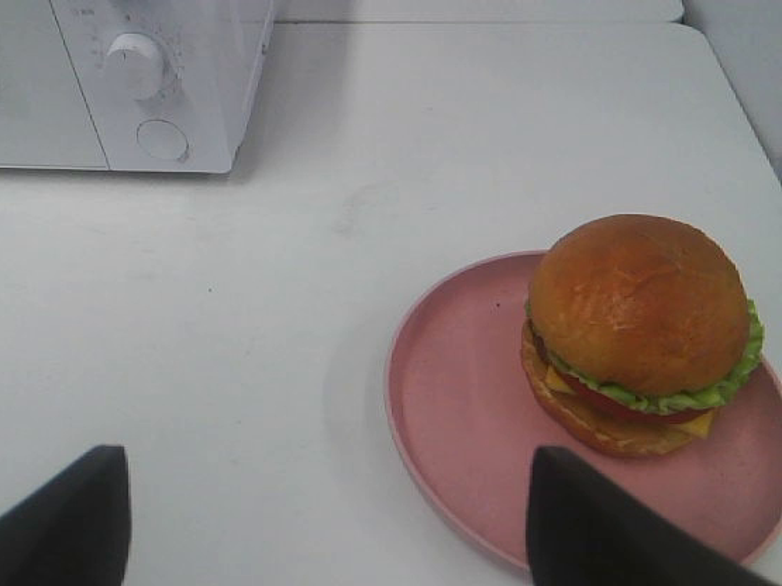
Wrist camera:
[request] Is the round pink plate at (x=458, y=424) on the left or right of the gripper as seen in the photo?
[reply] right
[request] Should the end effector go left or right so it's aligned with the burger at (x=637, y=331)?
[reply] right
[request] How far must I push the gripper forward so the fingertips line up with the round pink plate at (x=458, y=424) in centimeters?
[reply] 24.0
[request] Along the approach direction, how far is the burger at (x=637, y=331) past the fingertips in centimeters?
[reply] 19.2
